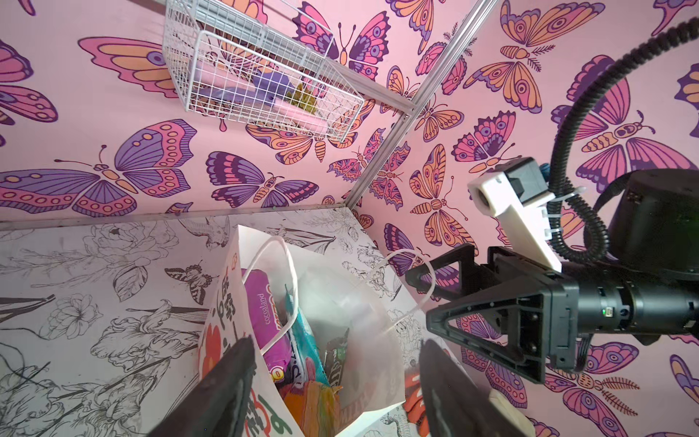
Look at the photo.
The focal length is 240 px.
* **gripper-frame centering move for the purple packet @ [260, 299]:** Left 9.2 centimetres, then down 13.1 centimetres
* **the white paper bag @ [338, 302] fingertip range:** 26.2 centimetres
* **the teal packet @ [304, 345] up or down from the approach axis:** Down
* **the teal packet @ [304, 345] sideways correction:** Left 4.1 centimetres
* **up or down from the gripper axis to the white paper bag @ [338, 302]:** Down
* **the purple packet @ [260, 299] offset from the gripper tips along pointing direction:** 15.7 centimetres
